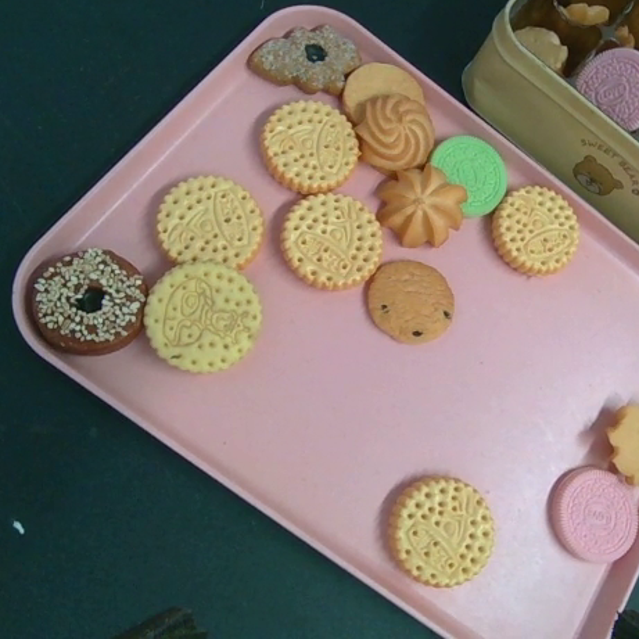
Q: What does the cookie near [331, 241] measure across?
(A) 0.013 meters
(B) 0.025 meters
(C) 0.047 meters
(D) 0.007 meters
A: (C) 0.047 meters
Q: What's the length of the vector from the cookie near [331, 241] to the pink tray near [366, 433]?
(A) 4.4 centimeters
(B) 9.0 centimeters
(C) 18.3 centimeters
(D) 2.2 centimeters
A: (B) 9.0 centimeters
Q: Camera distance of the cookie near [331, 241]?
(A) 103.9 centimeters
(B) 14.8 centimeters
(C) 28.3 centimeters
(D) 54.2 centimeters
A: (C) 28.3 centimeters
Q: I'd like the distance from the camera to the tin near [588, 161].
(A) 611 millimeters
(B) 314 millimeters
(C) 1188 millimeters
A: (B) 314 millimeters
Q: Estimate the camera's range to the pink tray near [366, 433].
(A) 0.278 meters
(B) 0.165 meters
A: (A) 0.278 meters
